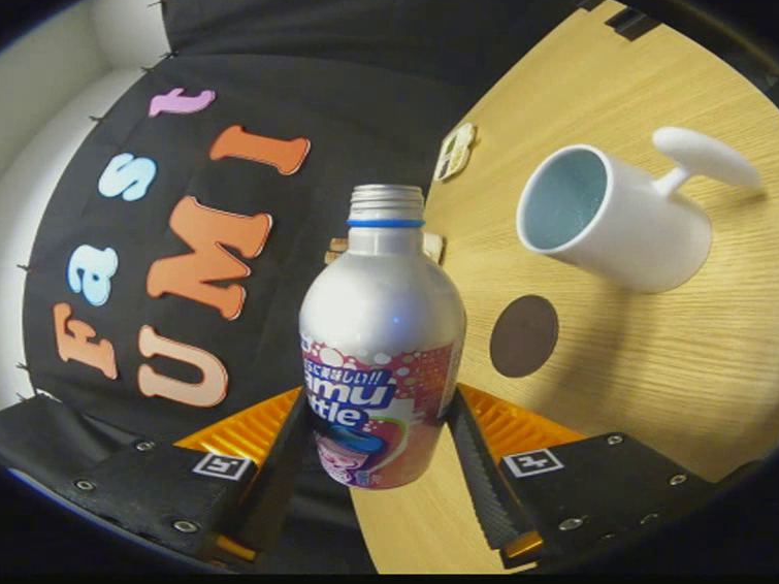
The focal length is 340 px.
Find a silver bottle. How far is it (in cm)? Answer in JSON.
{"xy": [381, 342], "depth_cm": 9.9}
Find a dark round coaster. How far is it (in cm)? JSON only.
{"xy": [523, 335], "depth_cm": 25.5}
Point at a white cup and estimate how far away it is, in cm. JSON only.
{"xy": [614, 216], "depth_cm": 10.9}
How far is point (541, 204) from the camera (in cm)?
16.0
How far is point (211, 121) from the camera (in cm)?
74.9
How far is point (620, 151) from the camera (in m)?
0.183
